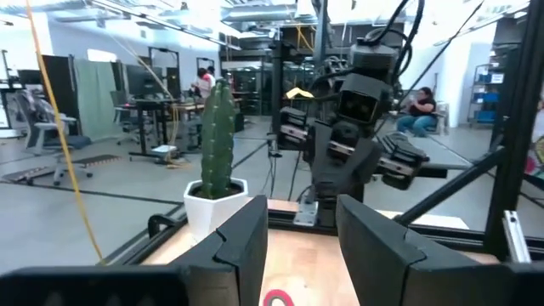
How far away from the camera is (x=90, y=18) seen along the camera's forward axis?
5.134m

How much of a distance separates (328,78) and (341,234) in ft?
1.036

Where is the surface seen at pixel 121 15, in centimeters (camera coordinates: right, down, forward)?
(-294.7, -270.5, 523.0)

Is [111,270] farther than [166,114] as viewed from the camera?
No

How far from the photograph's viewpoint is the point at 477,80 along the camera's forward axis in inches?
203.10

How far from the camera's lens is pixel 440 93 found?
5289 mm

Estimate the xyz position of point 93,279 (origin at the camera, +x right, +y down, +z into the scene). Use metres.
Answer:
(-0.023, 0.016, 0.034)

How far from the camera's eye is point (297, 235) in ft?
2.300

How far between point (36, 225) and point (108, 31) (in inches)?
165.46

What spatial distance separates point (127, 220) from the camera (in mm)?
2742

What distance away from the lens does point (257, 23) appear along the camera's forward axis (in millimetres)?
5471

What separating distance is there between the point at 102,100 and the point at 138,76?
4.533 ft

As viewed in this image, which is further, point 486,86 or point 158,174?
point 486,86

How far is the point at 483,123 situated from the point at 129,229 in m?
6.188

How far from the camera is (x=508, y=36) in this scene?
494.6 centimetres

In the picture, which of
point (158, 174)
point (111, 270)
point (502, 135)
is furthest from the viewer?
point (158, 174)

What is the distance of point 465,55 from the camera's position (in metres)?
5.077

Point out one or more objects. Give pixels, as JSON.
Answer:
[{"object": "seated person", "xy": [421, 111]}]
